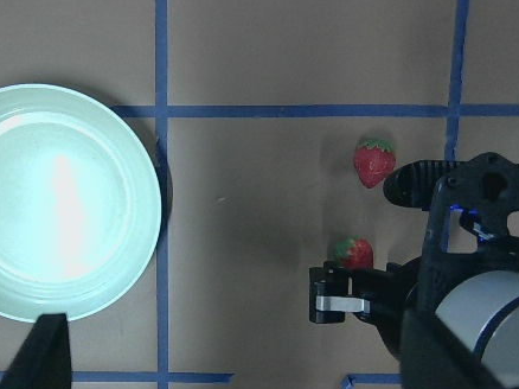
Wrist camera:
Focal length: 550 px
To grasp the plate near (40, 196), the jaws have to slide left.
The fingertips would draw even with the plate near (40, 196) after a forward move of 30.5 cm.
